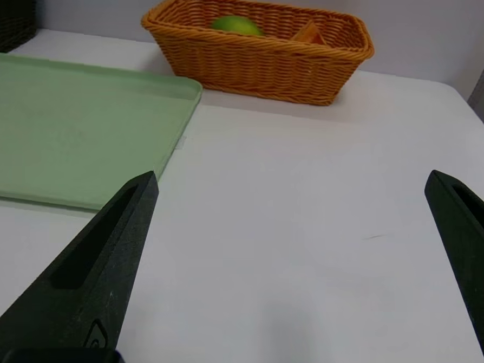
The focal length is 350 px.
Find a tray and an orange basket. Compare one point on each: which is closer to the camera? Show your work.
Tray: at (39, 130), depth ≈ 37.1 cm
Orange basket: at (270, 66), depth ≈ 44.7 cm
Comparison: 37.1 < 44.7
Closer: tray
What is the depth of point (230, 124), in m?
0.425
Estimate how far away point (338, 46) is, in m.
0.549
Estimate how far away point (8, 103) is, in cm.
40.6
